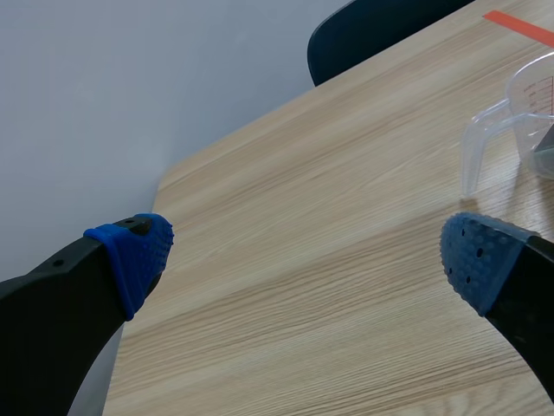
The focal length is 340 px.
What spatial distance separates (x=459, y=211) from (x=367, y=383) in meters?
0.187

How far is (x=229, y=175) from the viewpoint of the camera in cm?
59.3

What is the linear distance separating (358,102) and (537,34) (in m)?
0.245

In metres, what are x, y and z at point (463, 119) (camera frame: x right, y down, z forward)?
(0.225, -0.117, 0.414)

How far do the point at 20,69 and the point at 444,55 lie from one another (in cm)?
66.1

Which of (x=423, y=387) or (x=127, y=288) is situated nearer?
(x=127, y=288)

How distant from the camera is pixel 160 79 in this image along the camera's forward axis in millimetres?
703

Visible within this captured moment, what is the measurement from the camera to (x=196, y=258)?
0.485 meters

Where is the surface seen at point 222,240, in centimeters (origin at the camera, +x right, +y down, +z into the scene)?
(-8.2, 3.6, 48.5)

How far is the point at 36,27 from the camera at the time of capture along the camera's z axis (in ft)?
1.780

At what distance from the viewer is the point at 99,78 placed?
2.018 feet

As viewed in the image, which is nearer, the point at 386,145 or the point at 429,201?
the point at 429,201

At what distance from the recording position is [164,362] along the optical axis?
0.390 m

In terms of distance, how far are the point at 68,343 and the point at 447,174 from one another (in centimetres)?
38.3

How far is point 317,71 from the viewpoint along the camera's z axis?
2.155 feet

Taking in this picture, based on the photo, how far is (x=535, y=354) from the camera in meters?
0.079

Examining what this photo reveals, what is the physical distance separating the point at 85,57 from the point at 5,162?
227 millimetres

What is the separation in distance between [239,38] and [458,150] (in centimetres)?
67.3

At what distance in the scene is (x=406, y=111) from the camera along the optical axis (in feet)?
1.565

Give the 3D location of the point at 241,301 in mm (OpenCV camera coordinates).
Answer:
(-44, 100, 395)

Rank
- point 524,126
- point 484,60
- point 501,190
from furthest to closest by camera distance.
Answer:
point 484,60 > point 501,190 > point 524,126

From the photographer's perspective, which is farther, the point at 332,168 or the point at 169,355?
the point at 332,168

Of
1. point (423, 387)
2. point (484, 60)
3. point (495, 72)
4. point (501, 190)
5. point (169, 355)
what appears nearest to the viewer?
point (423, 387)
